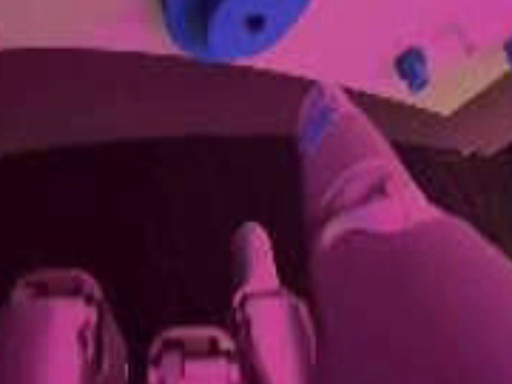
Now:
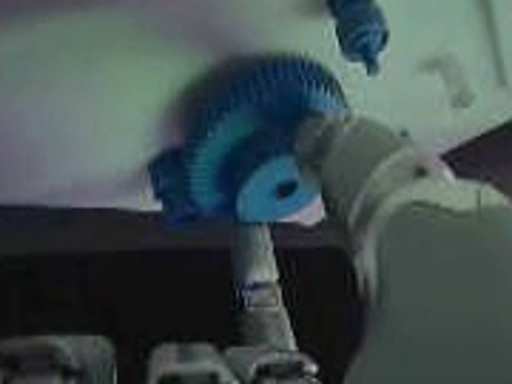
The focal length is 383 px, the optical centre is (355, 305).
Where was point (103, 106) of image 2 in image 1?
[401, 16]
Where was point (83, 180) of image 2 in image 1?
[363, 64]
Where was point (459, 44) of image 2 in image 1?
out of view
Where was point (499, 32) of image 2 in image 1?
out of view
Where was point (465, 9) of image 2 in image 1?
out of view
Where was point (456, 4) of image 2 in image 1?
out of view
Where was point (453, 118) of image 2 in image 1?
out of view
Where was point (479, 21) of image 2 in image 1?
out of view
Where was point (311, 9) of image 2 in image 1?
out of view
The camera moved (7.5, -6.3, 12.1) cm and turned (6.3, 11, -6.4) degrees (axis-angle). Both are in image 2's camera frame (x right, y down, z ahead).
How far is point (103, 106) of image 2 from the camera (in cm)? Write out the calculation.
Match in image 1: (401, 16)
Lens distortion: too large to triangulate
Depth ~ 9.3 cm
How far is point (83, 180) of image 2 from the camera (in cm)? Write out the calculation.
Match in image 1: (363, 64)
Lens distortion: too large to triangulate
Depth ~ 12.1 cm
